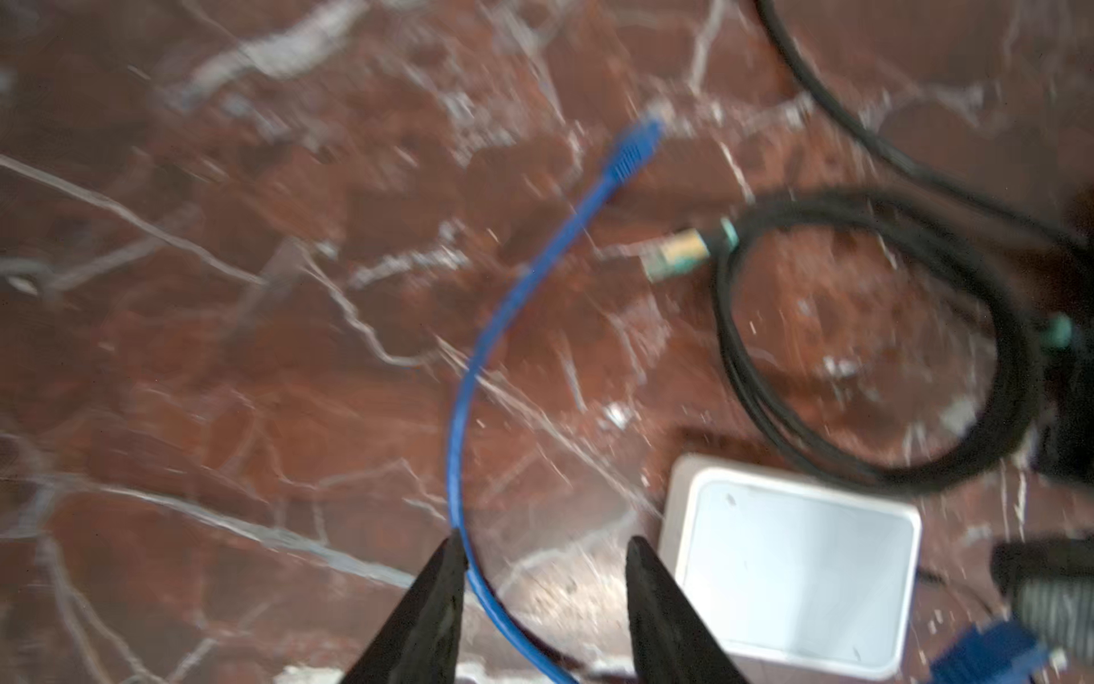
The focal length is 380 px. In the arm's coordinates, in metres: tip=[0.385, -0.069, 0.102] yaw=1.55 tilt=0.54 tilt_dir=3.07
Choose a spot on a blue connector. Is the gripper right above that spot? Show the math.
Blue connector: pixel (997, 656)
Where the gripper would land: (536, 469)
Offset right in the picture ≈ 0.162 m
Offset up in the picture ≈ -0.051 m
Picture right, in the arm's axes = (cos(yaw), sin(yaw)) = (cos(1.55), sin(1.55)) = (0.021, 1.000)
Picture up, in the arm's axes = (-sin(yaw), cos(yaw)) = (-1.000, 0.021)
Move = offset right × picture right + offset up × picture up = 0.162 × (0.021, 1.000) + (-0.051) × (-1.000, 0.021) = (0.054, 0.161) m
Goal = tip + move = (0.385, -0.069) + (0.054, 0.161) = (0.439, 0.092) m
Distance to move = √(0.054² + 0.161²) = 0.170 m
Lined up (within 0.02 m)? 0.170 ≥ 0.02, so no
